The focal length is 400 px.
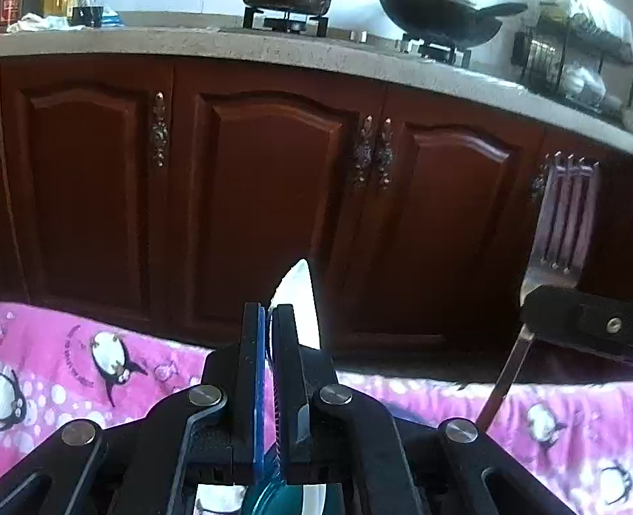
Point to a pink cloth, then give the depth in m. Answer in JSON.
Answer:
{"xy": [21, 383], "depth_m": 0.251}

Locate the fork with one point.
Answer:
[562, 225]

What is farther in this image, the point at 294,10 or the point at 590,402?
the point at 294,10

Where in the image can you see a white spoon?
(301, 297)

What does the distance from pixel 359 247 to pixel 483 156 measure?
1.127ft

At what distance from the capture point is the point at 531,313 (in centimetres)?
13.3

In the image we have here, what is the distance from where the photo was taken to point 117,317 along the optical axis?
940 millimetres

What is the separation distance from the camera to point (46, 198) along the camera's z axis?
745mm

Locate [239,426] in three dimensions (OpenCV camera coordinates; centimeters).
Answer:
(-1.5, 3.4, 7.6)

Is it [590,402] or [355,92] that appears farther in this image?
[355,92]

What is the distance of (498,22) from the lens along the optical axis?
31.27 inches

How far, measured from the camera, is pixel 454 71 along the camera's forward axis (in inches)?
27.30

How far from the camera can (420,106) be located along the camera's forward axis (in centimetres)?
73.7

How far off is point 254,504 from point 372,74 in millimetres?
701

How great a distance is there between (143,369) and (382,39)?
1211 millimetres

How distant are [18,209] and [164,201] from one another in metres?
0.374

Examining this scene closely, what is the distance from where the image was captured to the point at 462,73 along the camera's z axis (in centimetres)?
69.6

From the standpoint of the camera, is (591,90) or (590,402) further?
(591,90)

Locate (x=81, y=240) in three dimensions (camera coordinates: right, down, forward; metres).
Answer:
(-0.535, -0.030, 0.813)

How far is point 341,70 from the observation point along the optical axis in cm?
67.3

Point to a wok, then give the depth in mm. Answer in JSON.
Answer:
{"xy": [447, 15], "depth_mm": 785}
